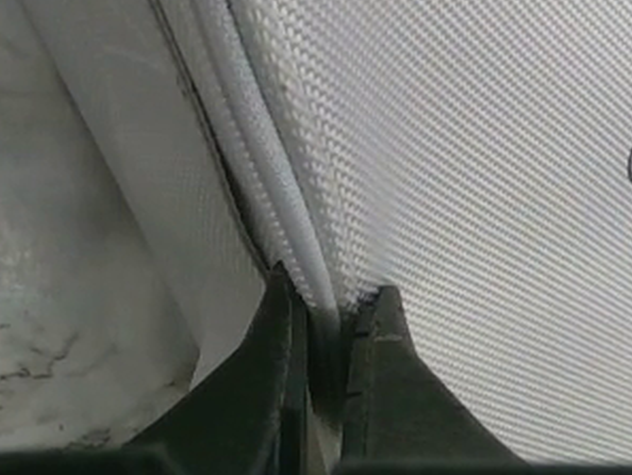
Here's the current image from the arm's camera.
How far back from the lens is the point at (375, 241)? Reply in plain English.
I'd estimate 13.1 cm.
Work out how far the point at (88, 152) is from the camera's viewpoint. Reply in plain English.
Its depth is about 19.1 cm.
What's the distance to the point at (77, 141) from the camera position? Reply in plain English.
The camera is 18.8 cm from the point at (77, 141).
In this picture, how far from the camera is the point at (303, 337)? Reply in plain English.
Roughly 11.1 cm.
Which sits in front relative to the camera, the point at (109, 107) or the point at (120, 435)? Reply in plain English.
The point at (109, 107), it seems.
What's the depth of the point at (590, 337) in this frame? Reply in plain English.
Depth: 16.4 cm.
